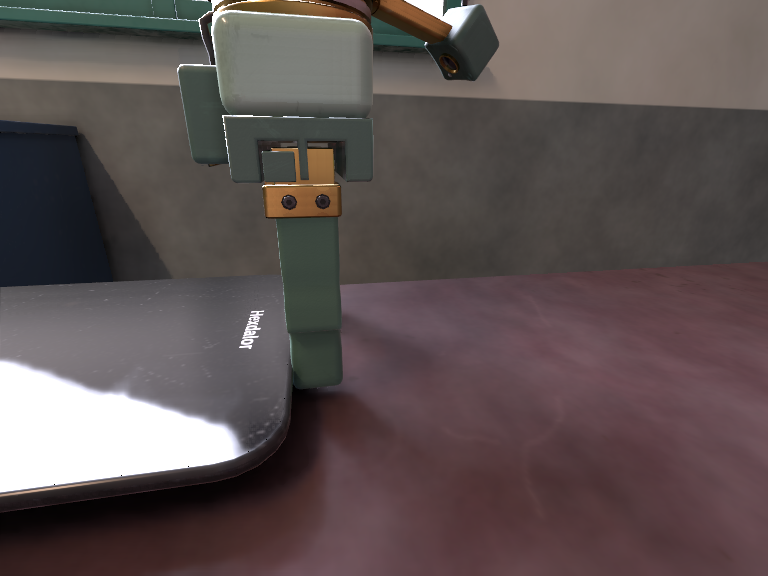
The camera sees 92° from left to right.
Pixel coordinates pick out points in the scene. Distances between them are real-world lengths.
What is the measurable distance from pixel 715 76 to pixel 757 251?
774 millimetres

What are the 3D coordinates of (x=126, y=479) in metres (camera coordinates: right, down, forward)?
(-0.069, 0.051, 0.099)

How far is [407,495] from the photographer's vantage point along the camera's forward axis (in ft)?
0.378

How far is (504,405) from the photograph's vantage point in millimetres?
156

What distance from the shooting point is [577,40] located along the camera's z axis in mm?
1096

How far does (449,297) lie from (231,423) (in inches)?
7.17

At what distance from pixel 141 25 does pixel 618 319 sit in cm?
111.0

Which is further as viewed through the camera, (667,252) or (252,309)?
(667,252)

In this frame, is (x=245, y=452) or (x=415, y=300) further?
(x=415, y=300)

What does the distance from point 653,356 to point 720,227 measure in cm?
174.0

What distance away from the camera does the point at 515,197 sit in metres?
1.235

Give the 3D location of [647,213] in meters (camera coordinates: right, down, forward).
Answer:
(0.971, -0.275, 1.358)

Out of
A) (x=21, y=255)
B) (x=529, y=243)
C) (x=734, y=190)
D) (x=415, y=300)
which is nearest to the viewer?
(x=415, y=300)

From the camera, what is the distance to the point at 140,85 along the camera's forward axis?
36.68 inches

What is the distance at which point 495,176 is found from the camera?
1.196 meters

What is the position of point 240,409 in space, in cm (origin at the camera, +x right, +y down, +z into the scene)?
(-4.9, 4.1, 12.5)

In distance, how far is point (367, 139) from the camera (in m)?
0.121

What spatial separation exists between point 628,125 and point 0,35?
1.736 meters

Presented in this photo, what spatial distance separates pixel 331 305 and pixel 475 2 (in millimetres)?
1206

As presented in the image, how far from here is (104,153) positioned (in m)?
0.968

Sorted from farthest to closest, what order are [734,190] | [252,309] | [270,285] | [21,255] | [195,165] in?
[734,190] → [195,165] → [21,255] → [270,285] → [252,309]

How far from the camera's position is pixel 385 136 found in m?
1.087

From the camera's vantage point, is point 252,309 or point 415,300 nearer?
point 252,309
